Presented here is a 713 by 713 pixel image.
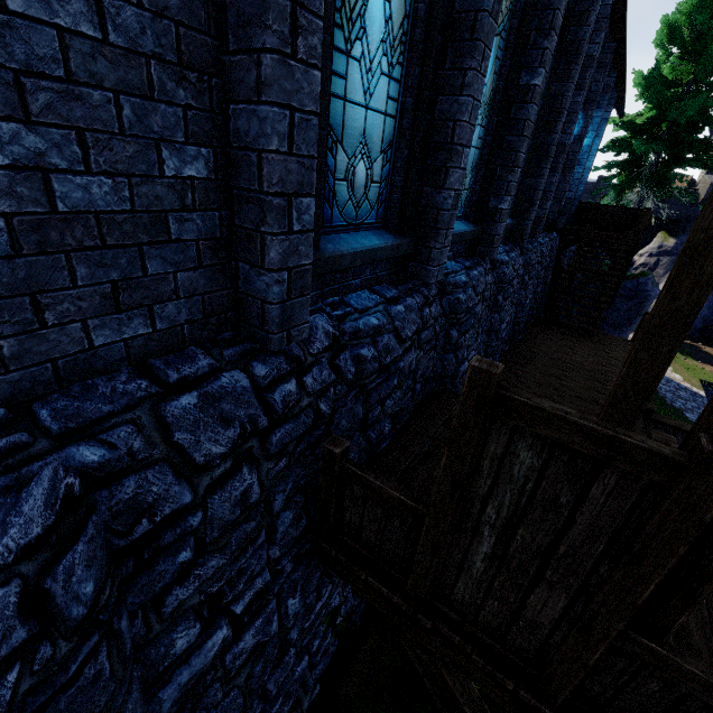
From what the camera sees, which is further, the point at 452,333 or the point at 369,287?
the point at 452,333

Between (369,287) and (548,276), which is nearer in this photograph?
(369,287)

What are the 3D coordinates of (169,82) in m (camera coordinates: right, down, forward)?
(-1.03, -1.51, 1.98)

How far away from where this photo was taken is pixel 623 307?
18.0 m

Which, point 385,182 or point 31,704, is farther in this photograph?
point 385,182

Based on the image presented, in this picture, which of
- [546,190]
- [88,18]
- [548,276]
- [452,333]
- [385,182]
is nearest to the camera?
[88,18]

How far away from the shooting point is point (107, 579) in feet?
5.83

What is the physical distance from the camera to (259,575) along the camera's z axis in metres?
2.91

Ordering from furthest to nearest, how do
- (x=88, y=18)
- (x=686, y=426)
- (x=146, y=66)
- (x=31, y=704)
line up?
(x=686, y=426), (x=146, y=66), (x=88, y=18), (x=31, y=704)

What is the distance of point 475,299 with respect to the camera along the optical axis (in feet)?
21.5

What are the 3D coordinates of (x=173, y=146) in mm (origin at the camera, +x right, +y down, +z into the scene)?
(-1072, -1230, 2107)

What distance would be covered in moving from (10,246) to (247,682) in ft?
11.6

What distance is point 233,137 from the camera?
2303 millimetres

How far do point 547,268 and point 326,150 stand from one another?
13.3 m

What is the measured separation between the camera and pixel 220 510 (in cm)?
236

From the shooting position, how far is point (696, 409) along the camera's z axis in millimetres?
18940

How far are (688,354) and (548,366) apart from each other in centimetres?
2482

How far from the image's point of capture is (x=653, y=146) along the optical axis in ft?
55.8

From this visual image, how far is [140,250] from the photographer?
2.15m

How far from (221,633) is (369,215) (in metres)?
4.08

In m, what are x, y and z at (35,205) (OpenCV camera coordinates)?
(-1.52, -0.71, 1.70)

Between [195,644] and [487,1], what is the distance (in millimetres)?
6270

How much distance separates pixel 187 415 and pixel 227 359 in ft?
1.83
